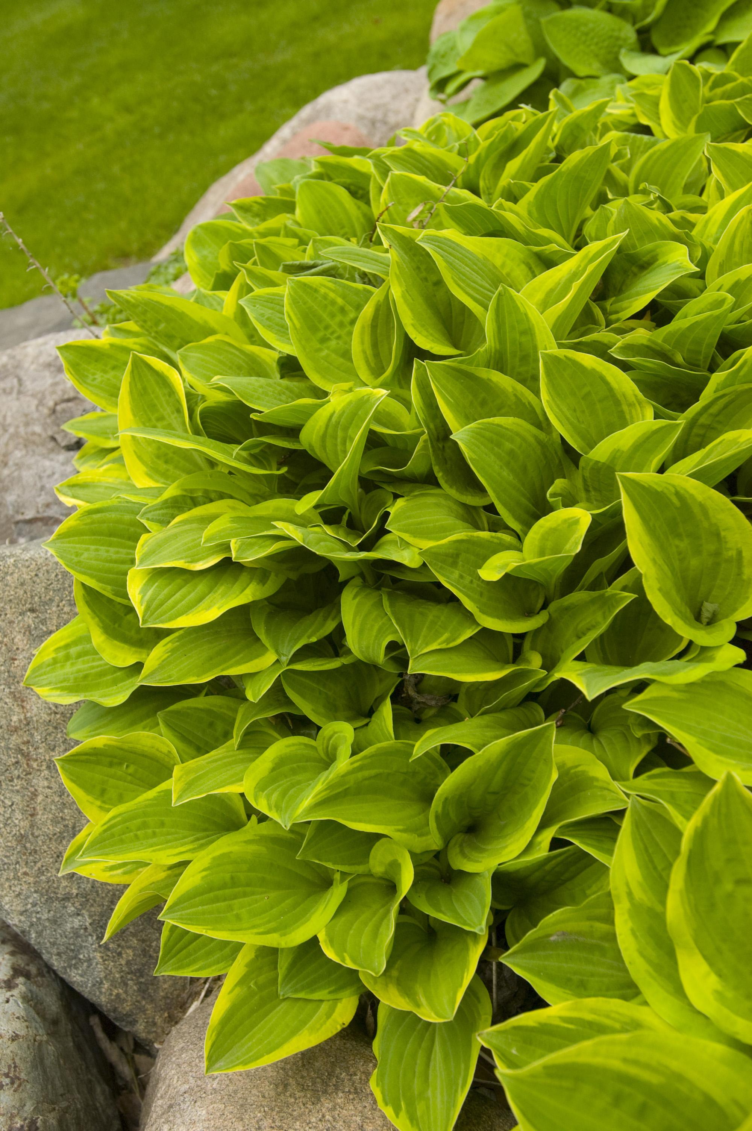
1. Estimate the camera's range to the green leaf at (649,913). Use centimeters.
~57 cm
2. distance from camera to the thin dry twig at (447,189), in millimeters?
~858 mm
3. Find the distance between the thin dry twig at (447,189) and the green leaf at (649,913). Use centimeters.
~57 cm
